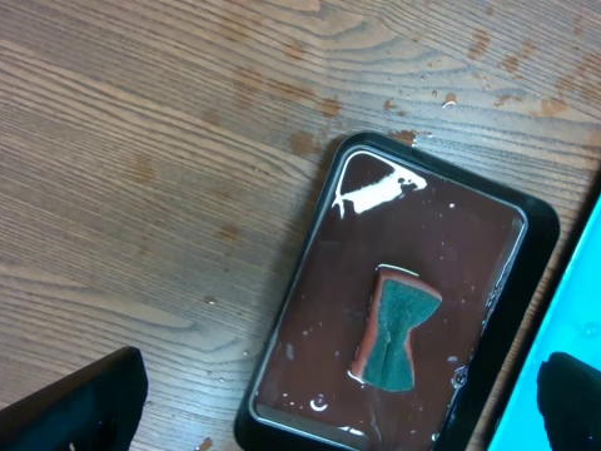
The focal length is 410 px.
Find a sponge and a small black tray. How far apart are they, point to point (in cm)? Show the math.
Sponge: pixel (407, 300), depth ≈ 32.7 cm
Small black tray: pixel (498, 330), depth ≈ 34.9 cm
Gap across the image ≈ 8.8 cm
Depth gap = 34.9 - 32.7 = 2.2 cm
Total distance = sqrt(gap across the image^2 + depth gap^2) = sqrt(8.8^2 + 2.2^2) = 9.1 cm
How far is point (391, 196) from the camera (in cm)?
34.0
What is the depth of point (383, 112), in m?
0.336
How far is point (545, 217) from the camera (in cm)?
32.7
